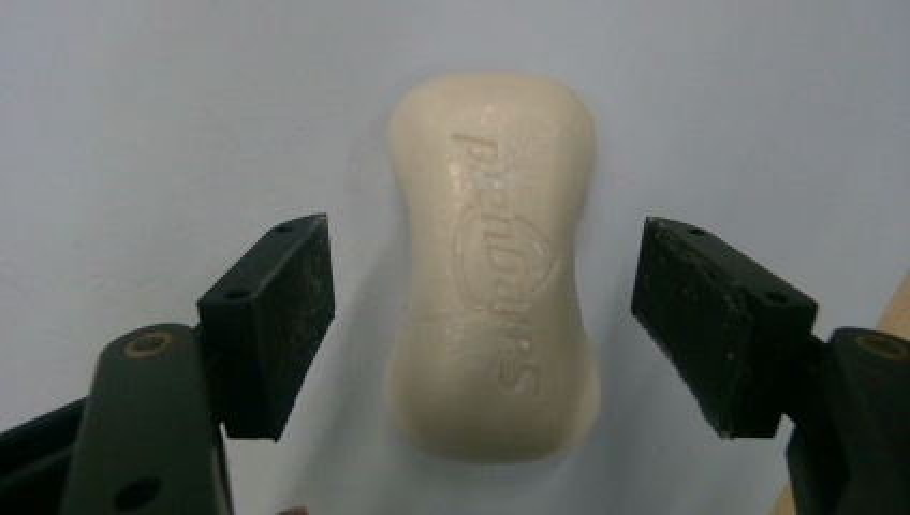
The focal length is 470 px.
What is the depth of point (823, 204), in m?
0.135
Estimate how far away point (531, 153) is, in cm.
10.2
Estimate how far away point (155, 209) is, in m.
0.133
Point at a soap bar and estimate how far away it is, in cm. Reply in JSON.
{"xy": [490, 374], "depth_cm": 10.0}
